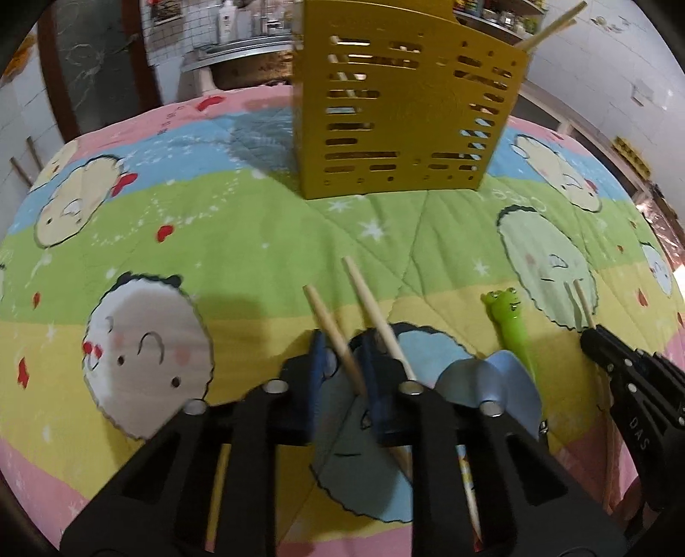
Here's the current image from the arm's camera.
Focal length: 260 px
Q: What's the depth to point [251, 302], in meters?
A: 0.13 meters
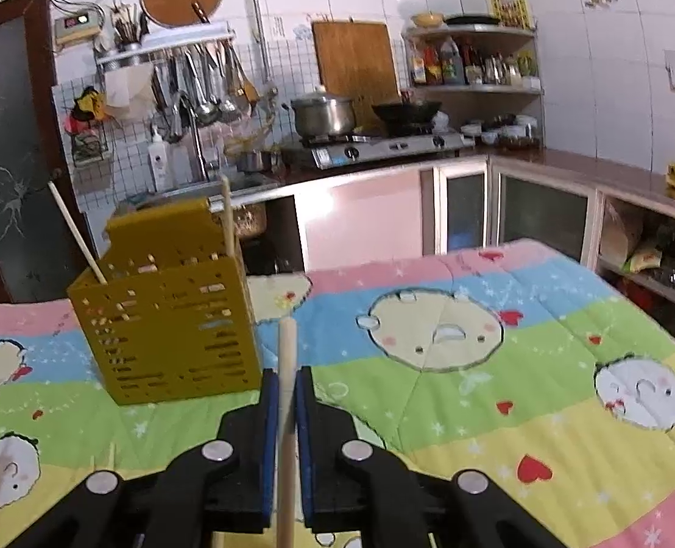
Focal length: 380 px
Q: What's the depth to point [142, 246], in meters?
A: 0.33 meters
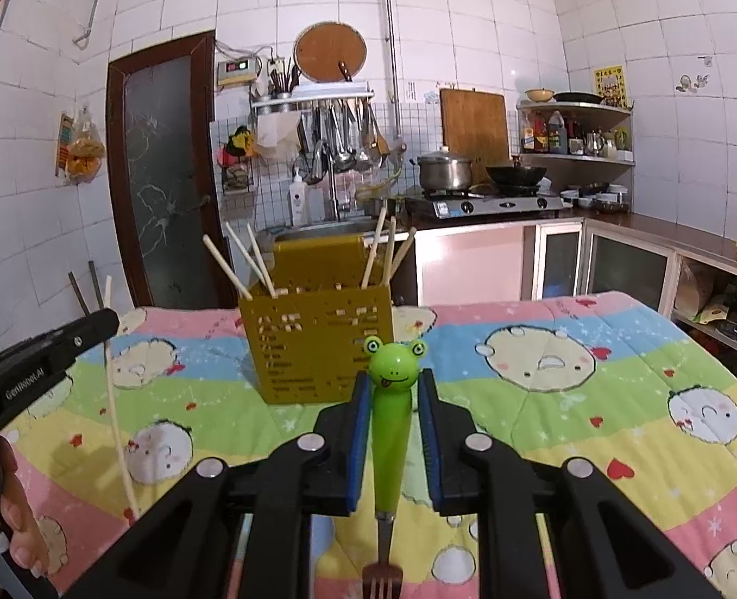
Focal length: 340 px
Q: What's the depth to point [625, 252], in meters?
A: 1.15 meters
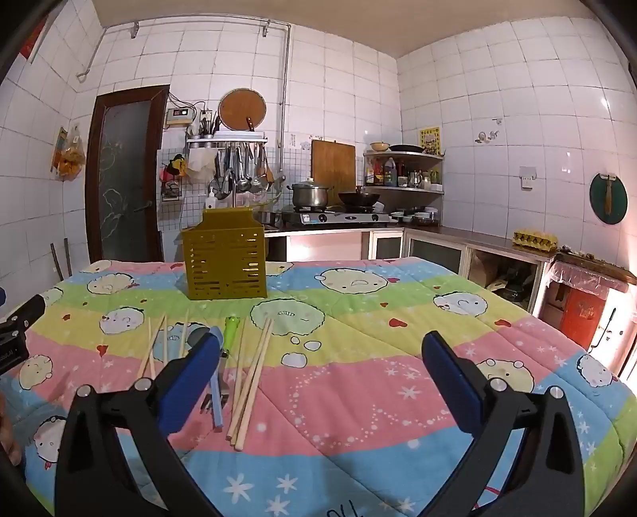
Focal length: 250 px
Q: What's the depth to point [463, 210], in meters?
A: 1.81 meters
